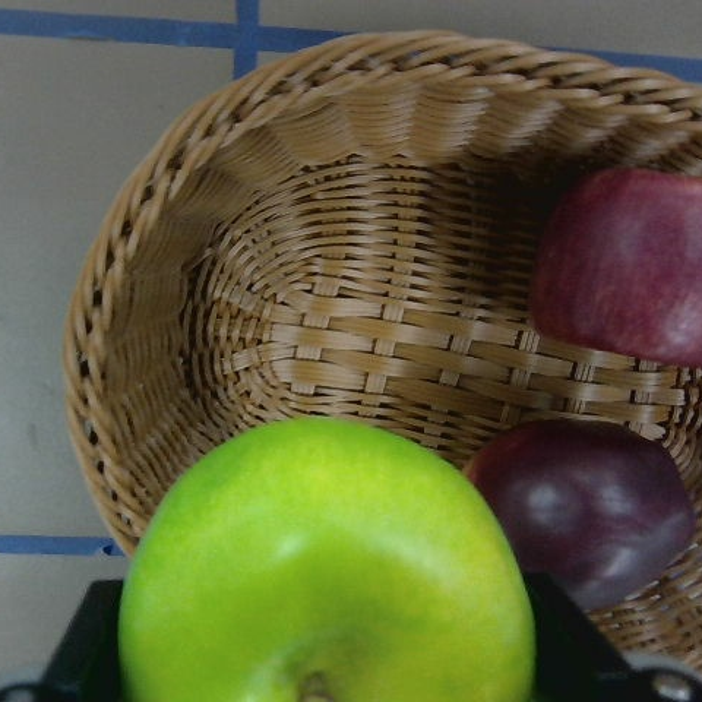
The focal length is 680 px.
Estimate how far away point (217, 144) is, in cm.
22.6
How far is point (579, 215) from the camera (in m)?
0.248
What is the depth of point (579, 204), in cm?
25.0
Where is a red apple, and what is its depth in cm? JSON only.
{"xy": [636, 263], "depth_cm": 23.6}
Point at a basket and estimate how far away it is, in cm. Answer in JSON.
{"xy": [236, 293], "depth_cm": 29.6}
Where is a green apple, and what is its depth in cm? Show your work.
Location: (329, 578)
Opposite edges: (133, 560), (514, 560)
Size in pixels = 514 - 133 = 381 px
Actual size: about 7.7 cm
Distance from the camera = focal length * actual size / size in pixels = 680 * 7.7 / 381 = 13.7 cm
